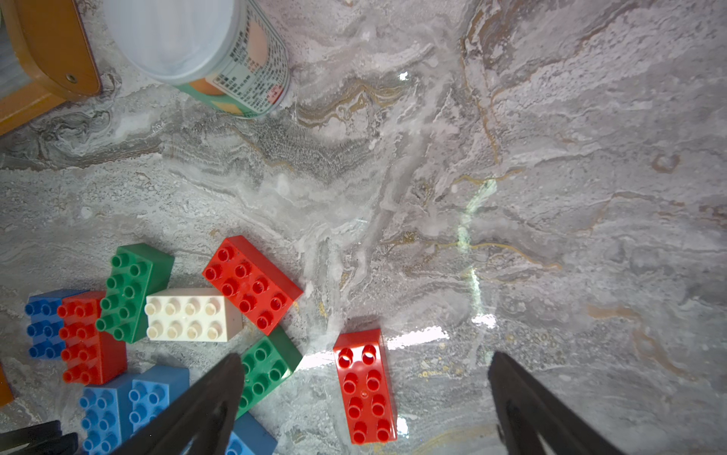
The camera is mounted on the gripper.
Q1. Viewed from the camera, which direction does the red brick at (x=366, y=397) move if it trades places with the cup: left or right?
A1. left

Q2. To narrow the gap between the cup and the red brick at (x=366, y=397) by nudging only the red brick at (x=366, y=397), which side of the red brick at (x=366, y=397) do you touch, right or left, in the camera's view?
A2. right

